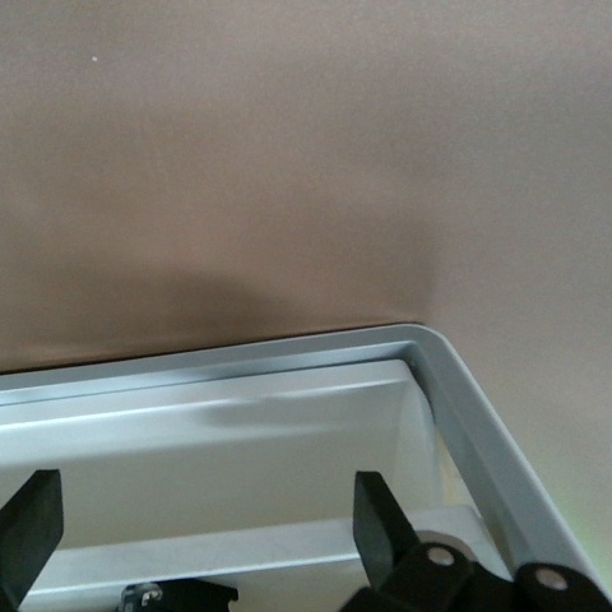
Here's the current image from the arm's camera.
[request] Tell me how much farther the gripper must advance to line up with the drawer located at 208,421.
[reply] About 1.7 in
